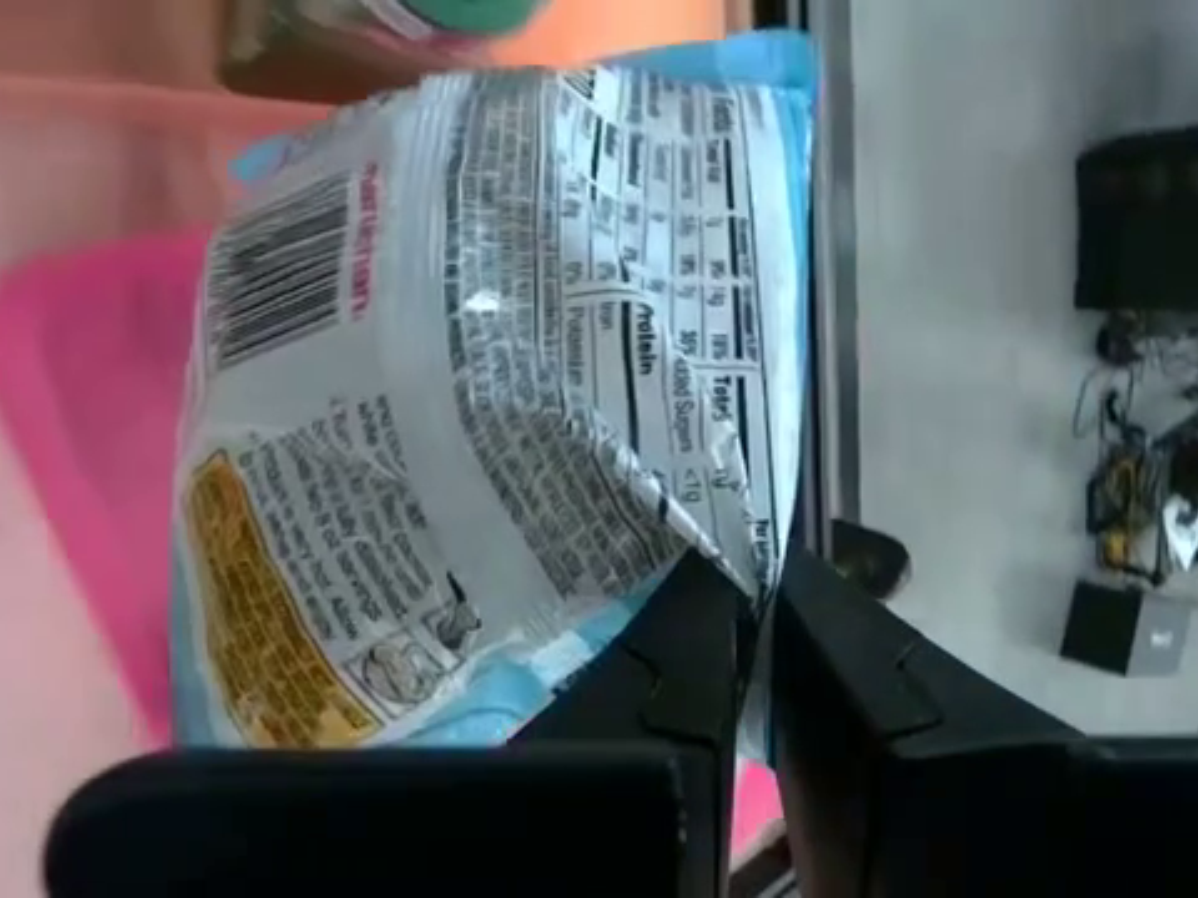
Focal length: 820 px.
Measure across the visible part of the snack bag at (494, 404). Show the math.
Real size ≈ 8.1 cm
Edges: (188, 396), (799, 413)
Apparent size = √((799 − 188)² + (413 − 396)²) = 611 px
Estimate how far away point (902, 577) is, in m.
0.414
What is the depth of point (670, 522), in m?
0.094
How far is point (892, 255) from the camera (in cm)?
191.2
